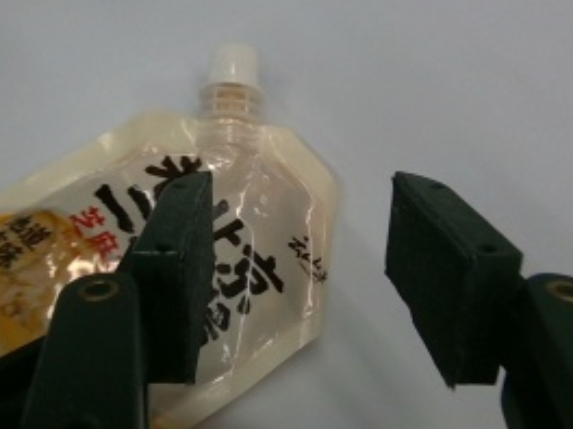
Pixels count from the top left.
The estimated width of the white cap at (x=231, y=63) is 1.6 cm.
